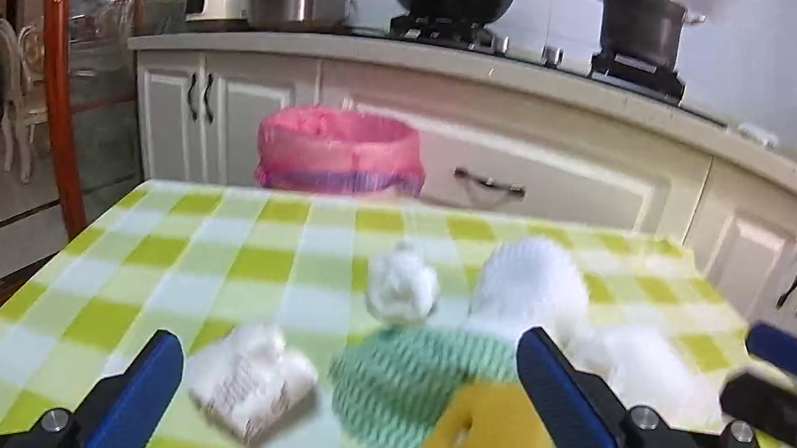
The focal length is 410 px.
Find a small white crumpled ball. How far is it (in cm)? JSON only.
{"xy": [402, 284], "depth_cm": 30.7}
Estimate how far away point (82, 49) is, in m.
1.091
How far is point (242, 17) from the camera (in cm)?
118.5
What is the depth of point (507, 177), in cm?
65.7
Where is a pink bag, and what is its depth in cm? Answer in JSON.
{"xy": [338, 146], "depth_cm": 52.1}
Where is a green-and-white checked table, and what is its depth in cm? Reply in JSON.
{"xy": [193, 242], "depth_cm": 40.3}
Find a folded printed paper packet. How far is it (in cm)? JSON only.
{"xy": [252, 383], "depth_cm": 20.1}
